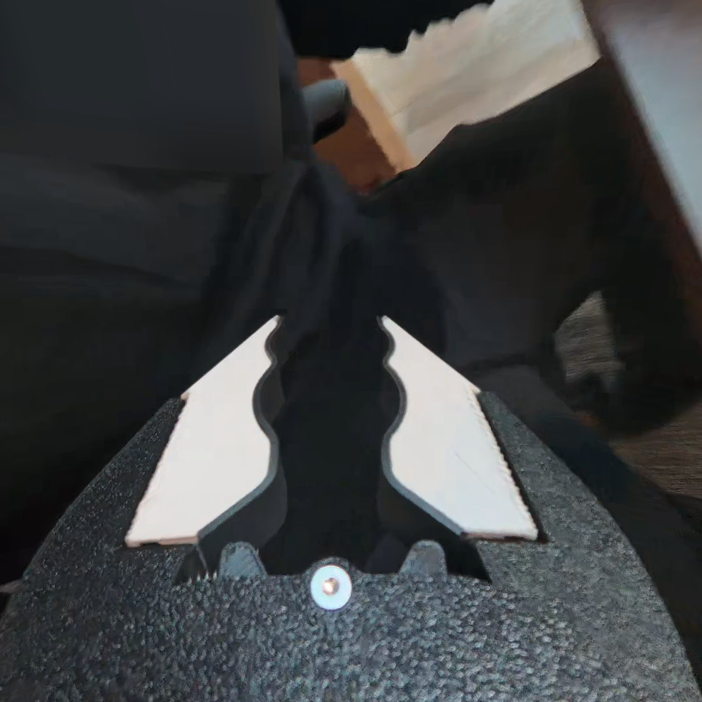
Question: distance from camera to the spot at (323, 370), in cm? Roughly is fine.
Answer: Approximately 19 centimeters.

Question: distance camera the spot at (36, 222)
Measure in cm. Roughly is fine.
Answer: Approximately 13 centimeters.

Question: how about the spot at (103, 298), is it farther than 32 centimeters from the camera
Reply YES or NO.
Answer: NO.

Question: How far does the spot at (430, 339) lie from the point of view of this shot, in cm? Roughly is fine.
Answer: Approximately 26 centimeters.

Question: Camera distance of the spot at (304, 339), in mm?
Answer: Approximately 184 millimeters.

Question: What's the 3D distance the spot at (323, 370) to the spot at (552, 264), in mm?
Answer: Approximately 196 millimeters.

